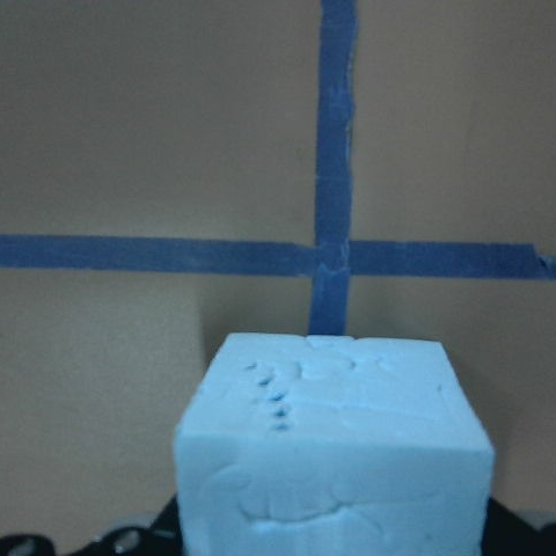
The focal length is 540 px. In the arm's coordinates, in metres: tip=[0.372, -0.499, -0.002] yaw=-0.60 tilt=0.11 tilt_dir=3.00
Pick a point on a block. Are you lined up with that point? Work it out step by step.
Block: pixel (320, 445)
Going straight down, the gripper lands at: (318, 462)
Error right in the picture ~ 0.002 m
Error up in the picture ~ 0.036 m
Picture right, in the arm's axes = (cos(yaw), sin(yaw)) = (cos(-0.60), sin(-0.60)) = (0.825, -0.565)
Picture up, in the arm's axes = (-sin(yaw), cos(yaw)) = (0.565, 0.825)
Move = error right * picture right + error up * picture up = 0.002 * (0.825, -0.565) + 0.036 * (0.565, 0.825) = (0.022, 0.029) m
Target = tip + move = (0.372, -0.499) + (0.022, 0.029) = (0.394, -0.470) m
Distance to move = sqrt(0.022**2 + 0.029**2) = 0.036 m
Lined up (within 0.02 m)? 0.036 >= 0.02, so no
